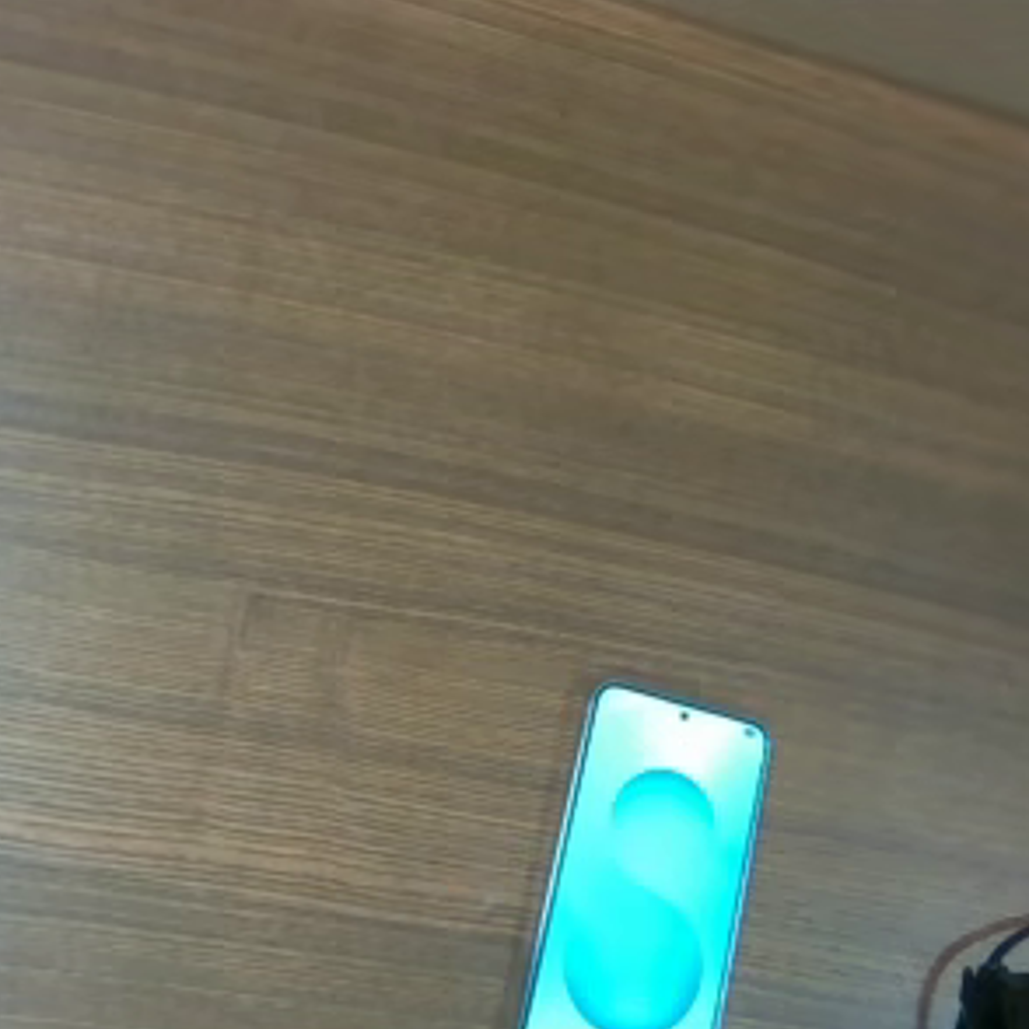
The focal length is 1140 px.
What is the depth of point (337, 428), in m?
0.422
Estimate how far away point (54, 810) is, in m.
0.377
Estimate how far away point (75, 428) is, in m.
0.402
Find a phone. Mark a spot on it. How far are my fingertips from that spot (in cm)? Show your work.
Where the fingertips would meet: at (439, 1024), depth: about 9.5 cm
Phone: at (670, 775), depth: about 41.4 cm
Ahead = object depth - fingertip depth = 41.4 - 9.5 = 31.9 cm
Right of the fingertips: about 8.1 cm
Down from the fingertips: about 2.2 cm
Straight-line distance = sqrt(ahead^2 + right^2 + down^2) = sqrt(31.9^2 + 8.1^2 + 2.2^2) = 33.0 cm
